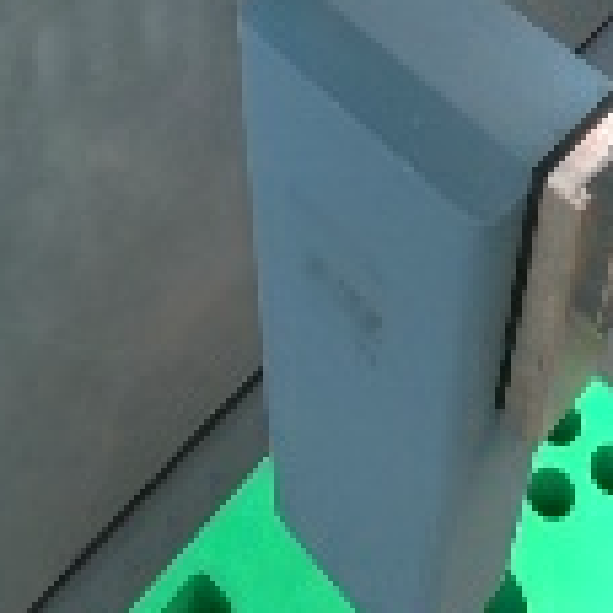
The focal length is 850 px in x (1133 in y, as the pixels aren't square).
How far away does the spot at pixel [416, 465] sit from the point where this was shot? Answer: approx. 0.150 meters
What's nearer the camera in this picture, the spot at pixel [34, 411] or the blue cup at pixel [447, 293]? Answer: I don't see a blue cup.
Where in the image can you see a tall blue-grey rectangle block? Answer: [384, 309]
